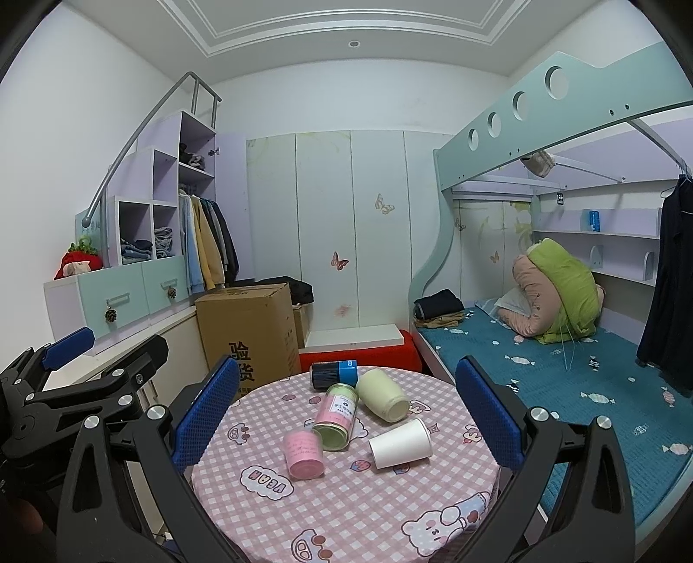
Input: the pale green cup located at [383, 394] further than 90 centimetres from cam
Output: No
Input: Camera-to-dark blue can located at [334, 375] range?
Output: Roughly 58.3 centimetres.
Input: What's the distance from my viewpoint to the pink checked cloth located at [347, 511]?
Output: Its depth is about 26.4 centimetres.
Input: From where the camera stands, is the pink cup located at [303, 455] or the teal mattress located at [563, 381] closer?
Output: It's the pink cup.
